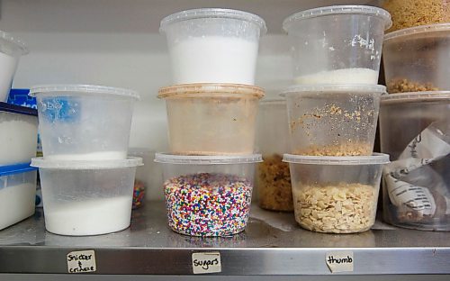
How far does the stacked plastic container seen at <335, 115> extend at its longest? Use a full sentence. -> Taking its longest dimension, the stacked plastic container seen at <335, 115> measures about 24.7 cm.
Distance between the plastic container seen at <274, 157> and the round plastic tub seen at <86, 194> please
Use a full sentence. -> The plastic container seen at <274, 157> and the round plastic tub seen at <86, 194> sit about 25.8 cm from each other.
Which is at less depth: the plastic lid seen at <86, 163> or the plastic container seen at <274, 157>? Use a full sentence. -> Depth-wise, of the plastic lid seen at <86, 163> and the plastic container seen at <274, 157>, the nearer is the plastic lid.
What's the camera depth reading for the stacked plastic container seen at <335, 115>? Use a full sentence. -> The stacked plastic container seen at <335, 115> sits 67.5 cm from the camera.
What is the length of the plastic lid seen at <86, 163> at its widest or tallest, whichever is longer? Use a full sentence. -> The longest visible dimension of the plastic lid seen at <86, 163> is 11.9 cm.
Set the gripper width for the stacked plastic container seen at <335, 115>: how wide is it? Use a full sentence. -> The stacked plastic container seen at <335, 115> is roughly 9.8 cm across.
